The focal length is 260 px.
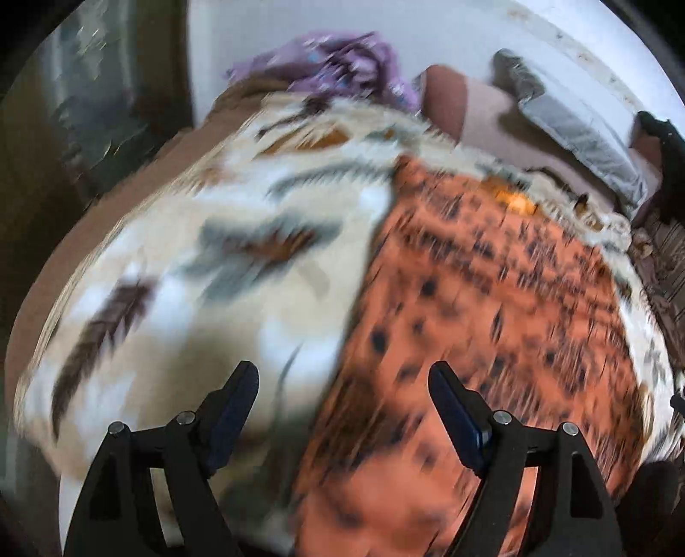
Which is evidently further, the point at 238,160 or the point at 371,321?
the point at 238,160

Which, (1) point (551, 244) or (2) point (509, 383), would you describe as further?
(1) point (551, 244)

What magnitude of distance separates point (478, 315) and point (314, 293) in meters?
0.148

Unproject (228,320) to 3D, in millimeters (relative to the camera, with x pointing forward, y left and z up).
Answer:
(193, 89, -20)

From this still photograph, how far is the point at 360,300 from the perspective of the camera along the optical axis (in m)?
0.222

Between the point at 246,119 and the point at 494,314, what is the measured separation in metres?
0.563

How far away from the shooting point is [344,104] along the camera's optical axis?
0.472m

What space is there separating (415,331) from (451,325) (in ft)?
0.119

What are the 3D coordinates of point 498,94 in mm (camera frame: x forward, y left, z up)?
(447, -412, 528)

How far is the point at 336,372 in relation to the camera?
7.37 inches

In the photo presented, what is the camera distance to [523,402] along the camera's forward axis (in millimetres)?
175

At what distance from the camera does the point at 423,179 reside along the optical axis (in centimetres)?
31.8

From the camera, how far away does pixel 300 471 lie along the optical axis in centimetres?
13.8

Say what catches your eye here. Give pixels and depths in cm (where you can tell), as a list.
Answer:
- pillows (587, 142)
- leaf-patterned blanket (223, 274): 21.5 cm
- purple cloth (342, 64)

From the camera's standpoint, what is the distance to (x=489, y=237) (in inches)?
11.22

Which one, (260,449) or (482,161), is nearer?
(260,449)

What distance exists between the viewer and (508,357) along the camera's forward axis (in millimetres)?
198

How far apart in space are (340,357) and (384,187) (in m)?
0.253
